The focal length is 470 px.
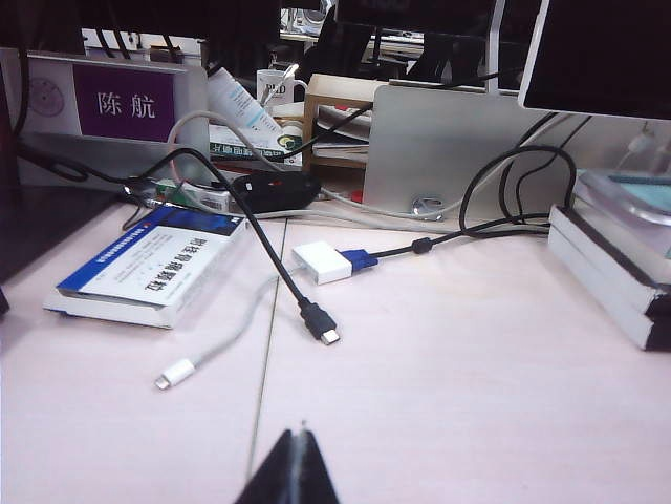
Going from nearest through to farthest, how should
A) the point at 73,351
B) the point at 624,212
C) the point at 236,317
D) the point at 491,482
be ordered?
the point at 491,482
the point at 73,351
the point at 236,317
the point at 624,212

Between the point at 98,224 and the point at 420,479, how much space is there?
43.4cm

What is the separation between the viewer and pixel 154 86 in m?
0.546

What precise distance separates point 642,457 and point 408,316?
195mm

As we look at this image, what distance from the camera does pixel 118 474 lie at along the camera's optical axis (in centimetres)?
26.4

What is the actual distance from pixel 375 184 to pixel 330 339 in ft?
0.957

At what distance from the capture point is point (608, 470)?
0.297 meters

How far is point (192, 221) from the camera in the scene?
19.92 inches

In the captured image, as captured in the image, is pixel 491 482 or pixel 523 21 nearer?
pixel 491 482

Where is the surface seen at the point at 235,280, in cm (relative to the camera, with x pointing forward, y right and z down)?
(45.0, -10.3, 2.6)

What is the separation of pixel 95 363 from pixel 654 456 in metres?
0.383

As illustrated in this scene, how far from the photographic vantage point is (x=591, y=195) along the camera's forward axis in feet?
1.681

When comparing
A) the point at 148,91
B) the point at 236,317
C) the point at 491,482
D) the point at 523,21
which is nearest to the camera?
the point at 491,482

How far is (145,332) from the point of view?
371 mm

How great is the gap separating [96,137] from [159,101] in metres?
0.089

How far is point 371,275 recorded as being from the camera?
1.590 ft

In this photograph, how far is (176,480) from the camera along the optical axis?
0.264 meters

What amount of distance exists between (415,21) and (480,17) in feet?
0.301

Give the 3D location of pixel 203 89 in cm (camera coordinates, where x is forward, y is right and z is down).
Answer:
(55.6, -16.3, -19.0)

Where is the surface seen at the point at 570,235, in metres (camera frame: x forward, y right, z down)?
(0.534, 0.253, -0.020)

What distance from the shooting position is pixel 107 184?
58.7 cm

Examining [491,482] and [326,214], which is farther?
[326,214]

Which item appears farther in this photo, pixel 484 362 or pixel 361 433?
pixel 484 362
